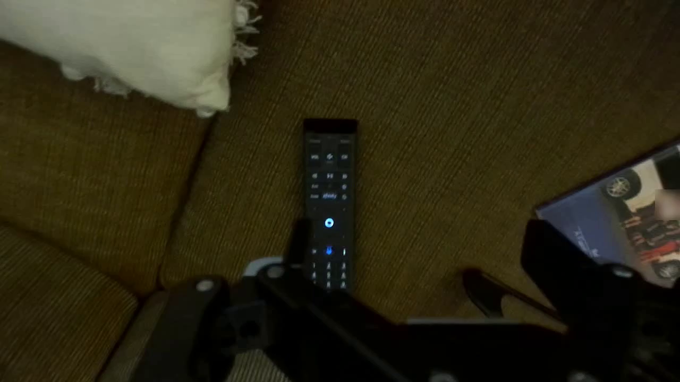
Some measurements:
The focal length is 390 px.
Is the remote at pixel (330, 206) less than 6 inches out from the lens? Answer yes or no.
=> No.
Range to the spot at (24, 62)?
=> About 11.9 inches.
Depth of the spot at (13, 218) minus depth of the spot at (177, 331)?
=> About 9.9 inches.
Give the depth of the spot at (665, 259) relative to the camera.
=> About 13.9 inches.
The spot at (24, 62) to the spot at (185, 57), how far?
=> About 6.3 inches.
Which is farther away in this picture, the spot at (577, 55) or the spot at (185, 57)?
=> The spot at (577, 55).
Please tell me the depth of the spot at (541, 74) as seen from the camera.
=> About 12.5 inches.
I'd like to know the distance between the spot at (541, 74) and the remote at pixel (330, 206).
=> About 8.1 inches.
